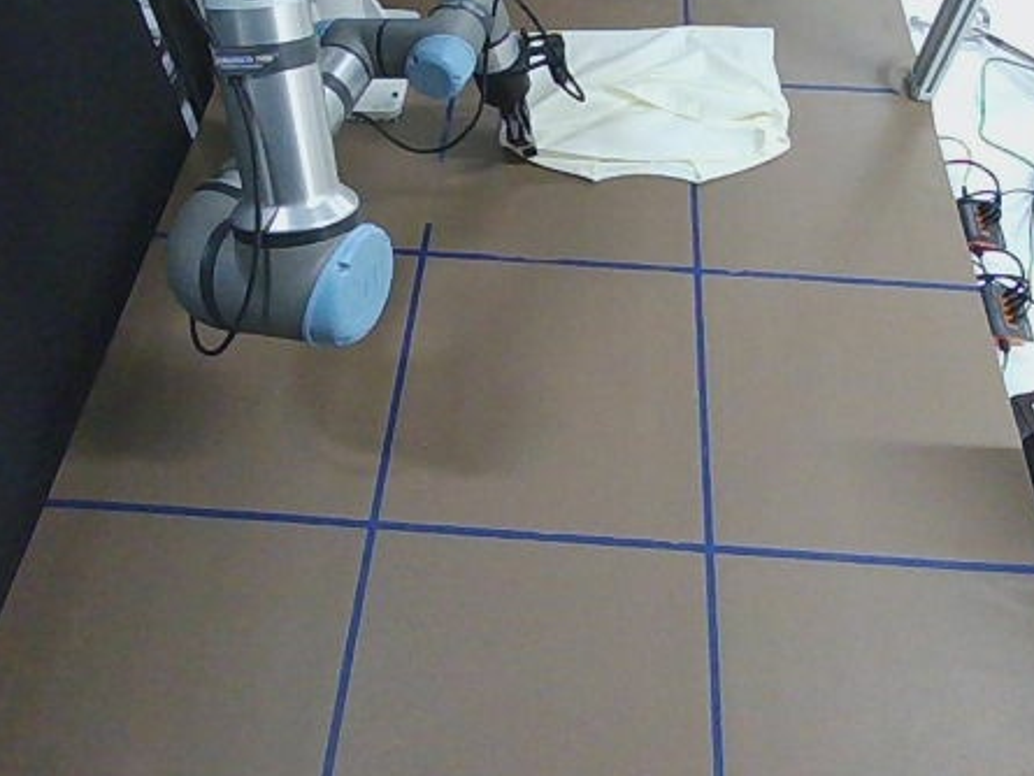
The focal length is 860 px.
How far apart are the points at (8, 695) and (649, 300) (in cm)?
88.3
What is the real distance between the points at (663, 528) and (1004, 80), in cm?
117.1
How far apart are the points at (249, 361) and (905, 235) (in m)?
0.957
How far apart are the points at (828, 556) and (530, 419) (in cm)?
39.0
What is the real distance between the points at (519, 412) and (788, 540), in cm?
36.1
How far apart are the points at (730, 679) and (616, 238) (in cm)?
61.1
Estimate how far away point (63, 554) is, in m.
1.001
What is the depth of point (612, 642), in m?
0.949
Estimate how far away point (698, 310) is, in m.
1.198
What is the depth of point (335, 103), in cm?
100.7
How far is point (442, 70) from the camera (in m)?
1.021
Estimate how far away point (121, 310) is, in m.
1.214
